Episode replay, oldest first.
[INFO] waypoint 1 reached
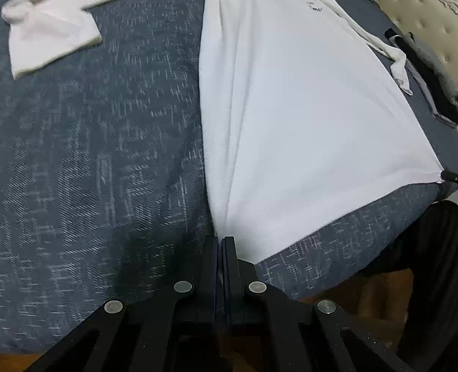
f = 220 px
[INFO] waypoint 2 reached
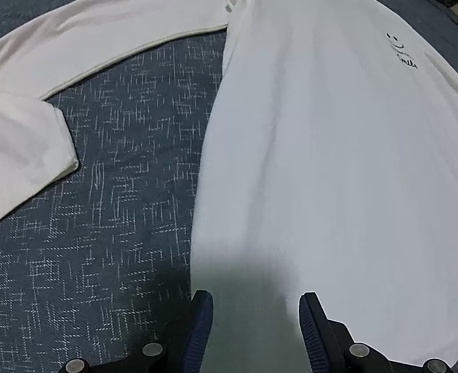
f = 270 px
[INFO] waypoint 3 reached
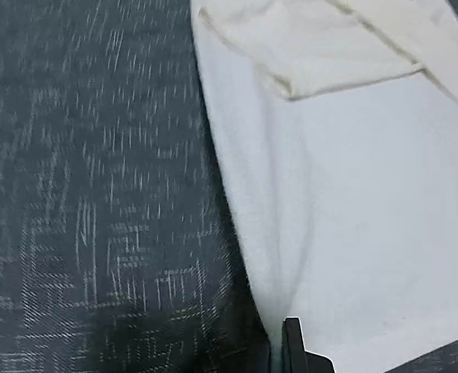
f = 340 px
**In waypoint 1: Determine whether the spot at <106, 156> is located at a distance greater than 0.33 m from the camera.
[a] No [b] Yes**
[a] No

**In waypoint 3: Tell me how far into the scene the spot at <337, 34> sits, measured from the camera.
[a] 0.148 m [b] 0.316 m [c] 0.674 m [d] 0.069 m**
[b] 0.316 m

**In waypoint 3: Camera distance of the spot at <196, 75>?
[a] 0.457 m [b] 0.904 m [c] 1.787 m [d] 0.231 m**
[d] 0.231 m

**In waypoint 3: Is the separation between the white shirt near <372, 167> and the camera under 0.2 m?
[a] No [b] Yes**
[a] No

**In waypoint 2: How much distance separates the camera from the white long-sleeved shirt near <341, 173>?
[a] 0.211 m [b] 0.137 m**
[a] 0.211 m

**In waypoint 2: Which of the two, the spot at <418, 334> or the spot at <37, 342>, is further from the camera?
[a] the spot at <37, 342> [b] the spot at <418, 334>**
[b] the spot at <418, 334>

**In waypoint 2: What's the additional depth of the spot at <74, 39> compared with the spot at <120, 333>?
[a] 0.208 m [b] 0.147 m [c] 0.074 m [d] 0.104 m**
[c] 0.074 m

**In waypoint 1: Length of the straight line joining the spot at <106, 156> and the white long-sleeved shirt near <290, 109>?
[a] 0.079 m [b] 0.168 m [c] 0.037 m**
[b] 0.168 m

